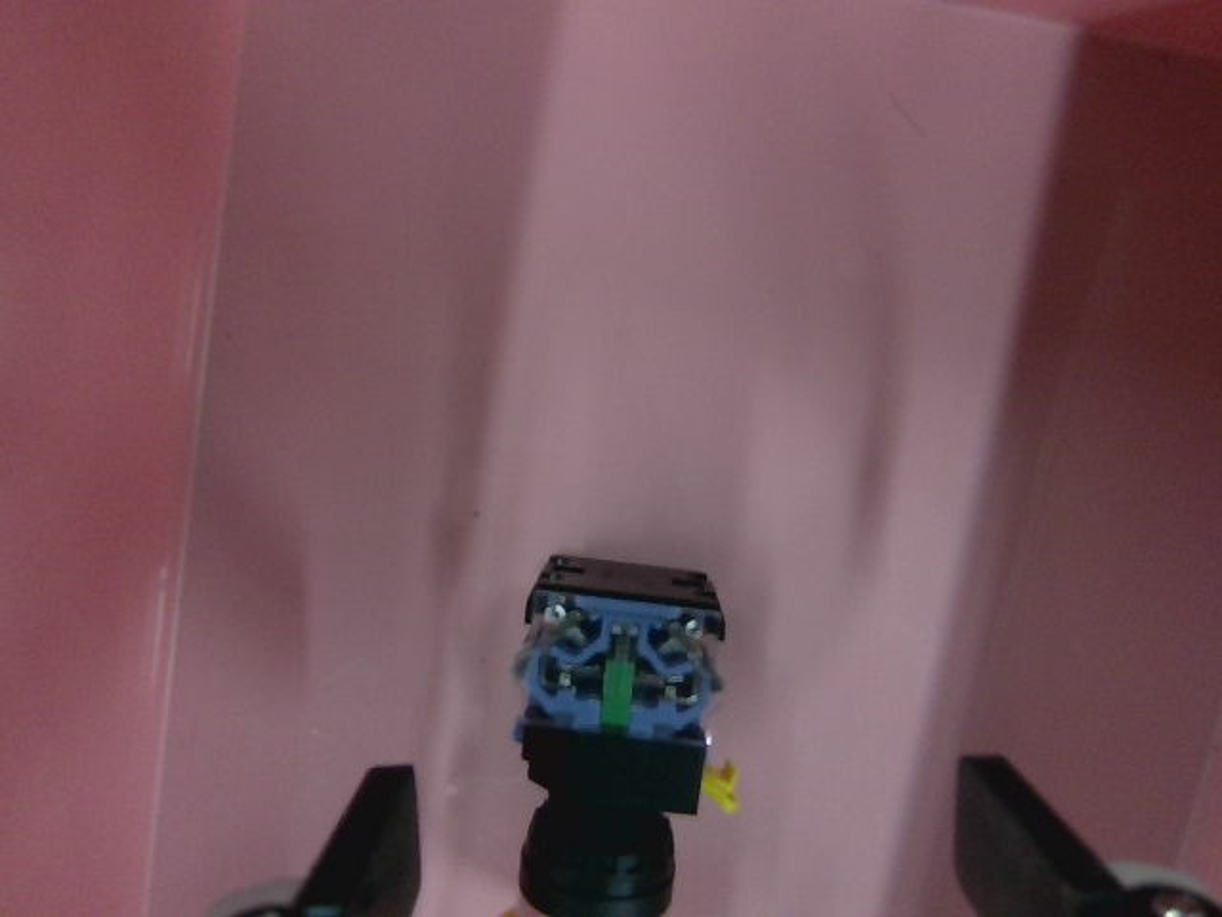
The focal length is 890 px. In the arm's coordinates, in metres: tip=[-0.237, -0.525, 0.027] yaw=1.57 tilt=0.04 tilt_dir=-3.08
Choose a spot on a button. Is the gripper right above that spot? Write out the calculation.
Button: at (617, 698)
Going straight down, the gripper lands at: (680, 780)
Gap right in the picture: about -0.011 m
Gap up in the picture: about 0.018 m
Picture right, in the arm's axes = (cos(yaw), sin(yaw)) = (cos(1.57), sin(1.57)) = (0.001, 1.000)
Picture up, in the arm's axes = (-sin(yaw), cos(yaw)) = (-1.000, 0.001)
Move = gap right * picture right + gap up * picture up = -0.011 * (0.001, 1.000) + 0.018 * (-1.000, 0.001) = (-0.018, -0.011) m
Goal = tip + move = (-0.237, -0.525) + (-0.018, -0.011) = (-0.255, -0.536) m
Length of the move = sqrt((-0.018)^2 + (-0.011)^2) = 0.021 m
Lined up (within 0.02 m)? 0.021 >= 0.02, so no
